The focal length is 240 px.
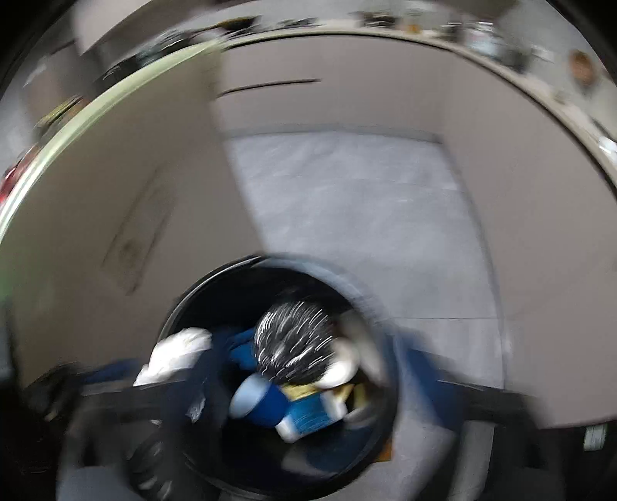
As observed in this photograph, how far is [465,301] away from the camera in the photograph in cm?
86.1

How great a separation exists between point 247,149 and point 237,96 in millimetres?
416

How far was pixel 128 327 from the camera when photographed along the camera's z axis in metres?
0.263

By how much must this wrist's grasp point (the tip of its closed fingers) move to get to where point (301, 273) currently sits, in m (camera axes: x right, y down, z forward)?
(-0.010, -0.030, 0.101)

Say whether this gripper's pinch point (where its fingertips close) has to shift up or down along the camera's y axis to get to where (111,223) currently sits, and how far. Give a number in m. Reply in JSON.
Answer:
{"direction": "up", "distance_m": 0.092}

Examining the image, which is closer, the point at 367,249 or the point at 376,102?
the point at 367,249

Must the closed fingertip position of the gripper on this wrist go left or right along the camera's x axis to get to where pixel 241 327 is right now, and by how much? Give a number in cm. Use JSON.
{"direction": "left", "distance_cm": 9.7}

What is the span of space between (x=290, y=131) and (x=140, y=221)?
1.587 m

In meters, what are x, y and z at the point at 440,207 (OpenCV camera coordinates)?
(0.703, -0.317, 1.117)

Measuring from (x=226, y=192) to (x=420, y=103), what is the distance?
1.414 metres

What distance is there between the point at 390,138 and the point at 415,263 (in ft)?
3.336

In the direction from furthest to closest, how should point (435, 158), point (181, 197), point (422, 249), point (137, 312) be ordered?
point (435, 158) → point (422, 249) → point (181, 197) → point (137, 312)

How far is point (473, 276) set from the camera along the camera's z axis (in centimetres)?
90.9

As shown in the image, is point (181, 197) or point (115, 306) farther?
point (181, 197)

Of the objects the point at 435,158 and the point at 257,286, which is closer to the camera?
the point at 257,286

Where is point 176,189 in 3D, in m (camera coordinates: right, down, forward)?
(-0.241, -0.137, 0.360)

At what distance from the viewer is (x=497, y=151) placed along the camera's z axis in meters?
0.718

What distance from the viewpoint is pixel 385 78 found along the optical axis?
1.064m

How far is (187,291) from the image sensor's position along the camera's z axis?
0.227m

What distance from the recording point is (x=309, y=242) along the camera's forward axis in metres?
1.071

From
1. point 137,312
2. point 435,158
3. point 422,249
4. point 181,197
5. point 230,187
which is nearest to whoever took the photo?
point 137,312

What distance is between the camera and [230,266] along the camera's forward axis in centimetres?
23.4

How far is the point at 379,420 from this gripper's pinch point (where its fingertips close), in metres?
0.110

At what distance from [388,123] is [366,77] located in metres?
0.387

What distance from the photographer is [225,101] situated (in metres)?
1.317

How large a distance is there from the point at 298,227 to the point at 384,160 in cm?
73.1

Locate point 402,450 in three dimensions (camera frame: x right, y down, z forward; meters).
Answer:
(0.318, 0.643, 0.594)
